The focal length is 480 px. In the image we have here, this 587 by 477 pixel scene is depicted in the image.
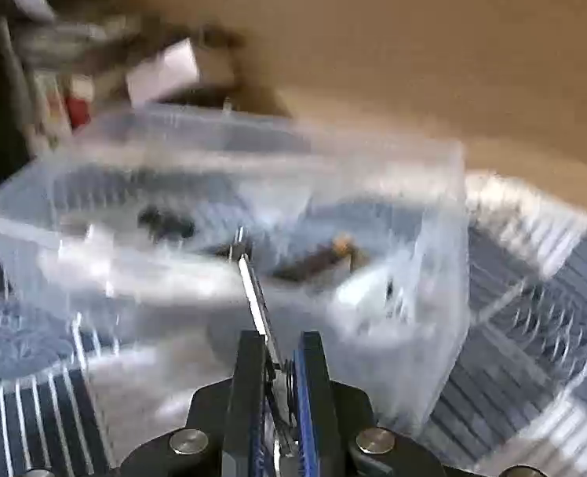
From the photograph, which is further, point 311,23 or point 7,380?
point 311,23

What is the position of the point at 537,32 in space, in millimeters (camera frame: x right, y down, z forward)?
(191, -158, 318)

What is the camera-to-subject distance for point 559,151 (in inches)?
14.31

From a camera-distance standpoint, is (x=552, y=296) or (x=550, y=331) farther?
(x=552, y=296)

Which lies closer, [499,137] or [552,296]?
[552,296]

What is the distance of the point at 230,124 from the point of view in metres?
0.329

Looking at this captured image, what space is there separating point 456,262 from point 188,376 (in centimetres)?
14.4

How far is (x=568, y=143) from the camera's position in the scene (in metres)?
0.357

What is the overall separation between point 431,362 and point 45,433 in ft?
0.609

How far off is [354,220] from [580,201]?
0.696 feet

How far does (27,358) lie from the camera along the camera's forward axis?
24.0 centimetres

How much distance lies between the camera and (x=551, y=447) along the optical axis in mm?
202

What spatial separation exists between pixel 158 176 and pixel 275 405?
0.301 metres

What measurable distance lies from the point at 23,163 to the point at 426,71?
36.9 cm

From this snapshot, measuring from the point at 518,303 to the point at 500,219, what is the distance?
8.4 centimetres

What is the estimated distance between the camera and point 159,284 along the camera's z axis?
211mm

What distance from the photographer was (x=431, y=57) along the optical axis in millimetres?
364

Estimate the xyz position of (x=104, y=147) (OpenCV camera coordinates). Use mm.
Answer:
(-141, -68, 340)

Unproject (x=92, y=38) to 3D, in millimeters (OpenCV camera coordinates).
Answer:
(-162, -162, 345)

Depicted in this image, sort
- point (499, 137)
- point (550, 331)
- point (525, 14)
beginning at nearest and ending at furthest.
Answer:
point (550, 331)
point (525, 14)
point (499, 137)

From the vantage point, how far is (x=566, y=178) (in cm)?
37.3

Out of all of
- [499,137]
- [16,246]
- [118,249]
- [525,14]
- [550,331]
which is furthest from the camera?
[499,137]

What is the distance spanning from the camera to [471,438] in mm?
213
